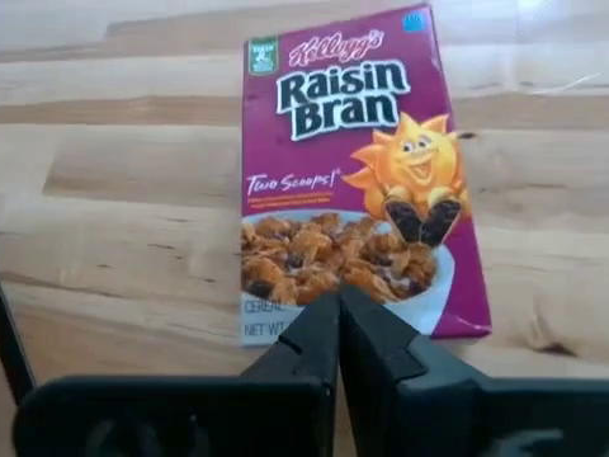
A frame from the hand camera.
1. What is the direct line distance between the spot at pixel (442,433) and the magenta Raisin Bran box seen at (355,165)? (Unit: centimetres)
~10 centimetres
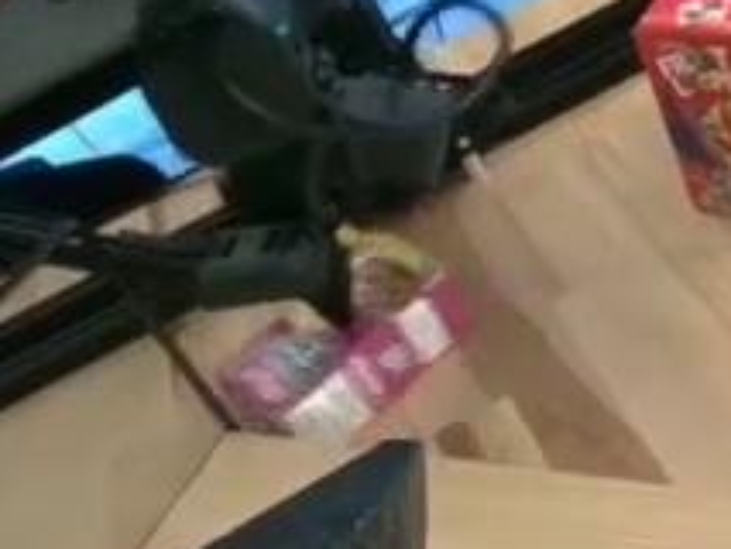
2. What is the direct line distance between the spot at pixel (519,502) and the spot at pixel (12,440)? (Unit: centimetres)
~40 centimetres
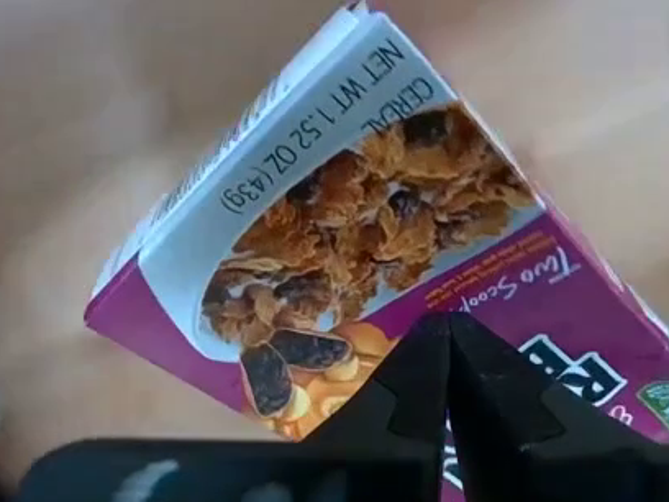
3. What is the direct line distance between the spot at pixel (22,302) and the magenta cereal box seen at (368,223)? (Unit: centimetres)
~10 centimetres
